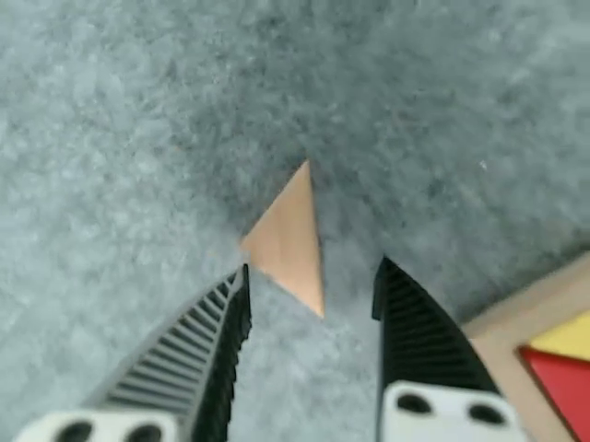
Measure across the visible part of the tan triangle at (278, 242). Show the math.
Physical span: about 2.7 cm
Endpoints: (240, 247), (318, 238)
Span in pixels = sqrt((318 - 240)^2 + (247 - 238)^2) = 79 px
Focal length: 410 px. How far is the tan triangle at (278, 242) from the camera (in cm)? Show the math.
Depth = focal length * physical span / span in pixels = 410 * 2.7 / 79 = 14.0 cm
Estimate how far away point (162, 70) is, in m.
0.14
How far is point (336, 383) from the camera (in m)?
0.14
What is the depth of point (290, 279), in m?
0.14
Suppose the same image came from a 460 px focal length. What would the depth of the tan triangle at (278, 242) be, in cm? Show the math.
Depth = focal length * physical span / span in pixels = 460 * 2.7 / 79 = 15.7 cm
